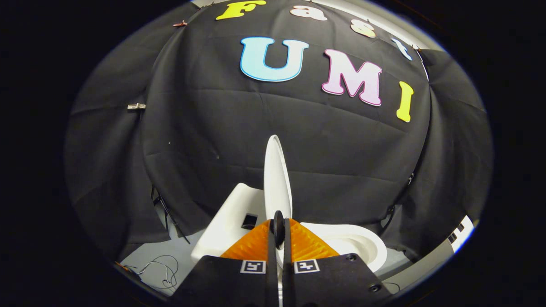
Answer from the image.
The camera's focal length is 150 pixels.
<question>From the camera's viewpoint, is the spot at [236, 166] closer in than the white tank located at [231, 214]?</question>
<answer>nope</answer>
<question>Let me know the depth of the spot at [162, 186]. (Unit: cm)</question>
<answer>68.6cm</answer>
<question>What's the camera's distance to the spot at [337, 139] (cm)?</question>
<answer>69.4cm</answer>
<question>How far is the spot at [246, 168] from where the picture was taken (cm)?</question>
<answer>71.0cm</answer>
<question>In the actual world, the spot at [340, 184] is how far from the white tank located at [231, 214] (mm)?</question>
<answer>651mm</answer>
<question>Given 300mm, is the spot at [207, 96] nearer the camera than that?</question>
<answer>nope</answer>
